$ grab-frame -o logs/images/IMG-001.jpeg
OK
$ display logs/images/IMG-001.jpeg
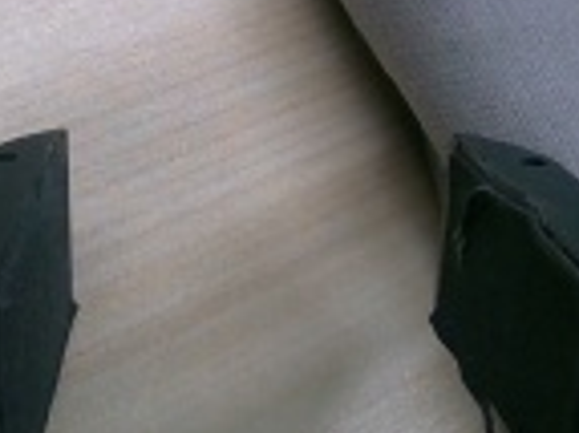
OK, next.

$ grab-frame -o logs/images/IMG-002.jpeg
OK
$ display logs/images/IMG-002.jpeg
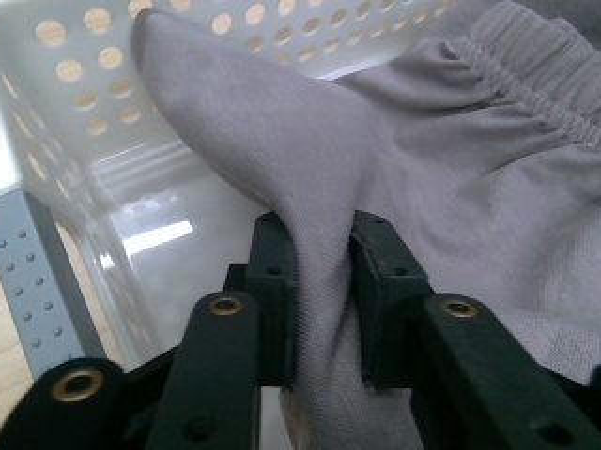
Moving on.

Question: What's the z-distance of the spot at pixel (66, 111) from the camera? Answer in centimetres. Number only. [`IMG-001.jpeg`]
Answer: 11.7

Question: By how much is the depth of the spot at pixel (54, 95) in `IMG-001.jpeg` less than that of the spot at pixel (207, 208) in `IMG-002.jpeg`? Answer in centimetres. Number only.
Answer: 6.9

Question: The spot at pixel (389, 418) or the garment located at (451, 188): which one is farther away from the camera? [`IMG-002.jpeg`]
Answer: garment located at (451, 188)

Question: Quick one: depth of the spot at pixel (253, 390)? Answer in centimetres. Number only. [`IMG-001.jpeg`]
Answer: 11.4

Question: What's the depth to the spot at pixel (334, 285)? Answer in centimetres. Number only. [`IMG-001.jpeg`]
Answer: 12.3

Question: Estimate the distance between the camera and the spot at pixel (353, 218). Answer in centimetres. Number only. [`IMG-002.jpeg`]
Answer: 10.6

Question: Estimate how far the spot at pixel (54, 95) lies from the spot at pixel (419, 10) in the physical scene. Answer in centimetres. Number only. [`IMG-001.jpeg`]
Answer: 5.0

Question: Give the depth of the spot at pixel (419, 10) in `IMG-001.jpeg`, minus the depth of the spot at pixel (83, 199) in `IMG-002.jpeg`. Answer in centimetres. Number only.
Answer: -4.2

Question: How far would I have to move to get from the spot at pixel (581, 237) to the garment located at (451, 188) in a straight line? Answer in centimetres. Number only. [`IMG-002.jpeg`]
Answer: 4.9

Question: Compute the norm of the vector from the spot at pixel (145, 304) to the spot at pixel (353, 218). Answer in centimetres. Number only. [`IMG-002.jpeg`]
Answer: 10.4

